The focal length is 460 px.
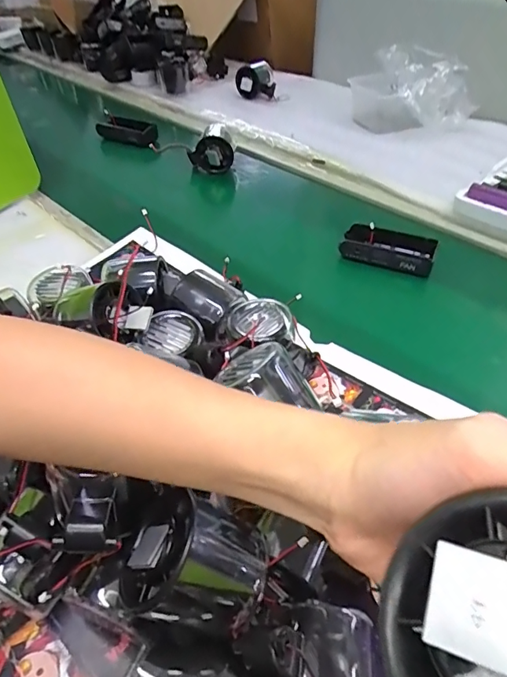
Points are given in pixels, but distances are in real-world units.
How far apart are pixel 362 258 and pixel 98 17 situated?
0.79 m

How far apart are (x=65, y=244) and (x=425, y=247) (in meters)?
0.44

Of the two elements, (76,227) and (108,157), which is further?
(108,157)

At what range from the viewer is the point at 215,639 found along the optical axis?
0.743 feet

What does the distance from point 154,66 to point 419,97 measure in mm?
534

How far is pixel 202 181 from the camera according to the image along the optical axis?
706mm

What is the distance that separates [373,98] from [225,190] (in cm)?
32.8

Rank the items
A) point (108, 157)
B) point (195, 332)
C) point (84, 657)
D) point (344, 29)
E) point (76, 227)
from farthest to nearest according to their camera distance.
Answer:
1. point (344, 29)
2. point (108, 157)
3. point (76, 227)
4. point (195, 332)
5. point (84, 657)

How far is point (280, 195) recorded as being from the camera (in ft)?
2.50

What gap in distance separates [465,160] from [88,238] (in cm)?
64.6

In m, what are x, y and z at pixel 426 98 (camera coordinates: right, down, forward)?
(0.268, -0.370, 0.710)

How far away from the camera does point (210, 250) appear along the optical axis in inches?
30.98

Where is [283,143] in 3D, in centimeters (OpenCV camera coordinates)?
(4.8, -31.4, 74.2)

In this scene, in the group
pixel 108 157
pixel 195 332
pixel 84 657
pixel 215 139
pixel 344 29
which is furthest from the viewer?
pixel 344 29

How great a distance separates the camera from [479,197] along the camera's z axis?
56.3 centimetres

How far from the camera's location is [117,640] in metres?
0.27

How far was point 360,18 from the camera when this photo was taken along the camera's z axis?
910mm

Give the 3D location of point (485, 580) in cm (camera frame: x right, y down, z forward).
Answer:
(4.8, 5.1, 9.6)

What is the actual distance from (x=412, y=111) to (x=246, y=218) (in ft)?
1.00

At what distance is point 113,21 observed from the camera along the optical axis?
0.92 metres

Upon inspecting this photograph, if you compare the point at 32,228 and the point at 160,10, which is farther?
the point at 160,10

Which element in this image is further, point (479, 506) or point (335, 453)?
point (335, 453)

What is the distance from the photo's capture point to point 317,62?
0.95 m
